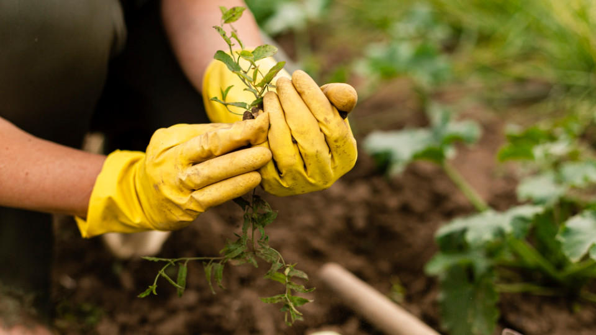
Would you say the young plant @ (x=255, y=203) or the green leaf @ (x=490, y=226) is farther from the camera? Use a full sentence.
In terms of distance to the camera, between the young plant @ (x=255, y=203) and the green leaf @ (x=490, y=226) the larger belongs to the green leaf.
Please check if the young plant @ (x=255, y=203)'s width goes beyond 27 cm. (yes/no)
No.
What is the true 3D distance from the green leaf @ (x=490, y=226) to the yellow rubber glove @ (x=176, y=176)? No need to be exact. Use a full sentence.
Measured point to point, the green leaf @ (x=490, y=226) and the yellow rubber glove @ (x=176, y=176) are 40 cm apart.
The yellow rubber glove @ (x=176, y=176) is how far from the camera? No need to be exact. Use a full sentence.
From where the picture was taken, the yellow rubber glove @ (x=176, y=176) is about 65 cm away.
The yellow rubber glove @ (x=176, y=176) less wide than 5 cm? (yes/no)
No.
